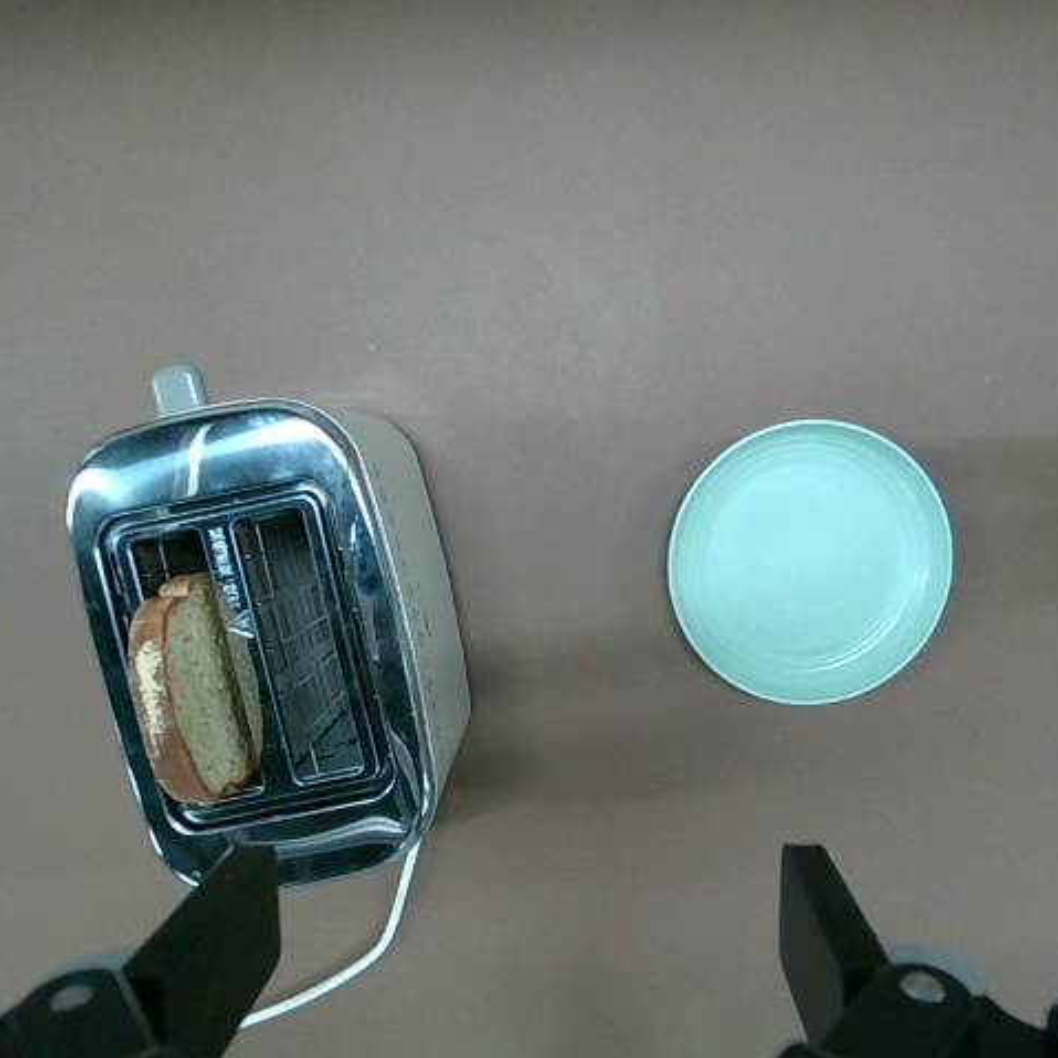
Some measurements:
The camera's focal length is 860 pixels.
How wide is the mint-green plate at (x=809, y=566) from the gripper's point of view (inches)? Approx. 7.8 in.
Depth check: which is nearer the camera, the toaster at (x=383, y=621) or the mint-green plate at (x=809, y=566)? The toaster.
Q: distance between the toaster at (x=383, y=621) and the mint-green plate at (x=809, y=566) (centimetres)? Approx. 31.7 cm.
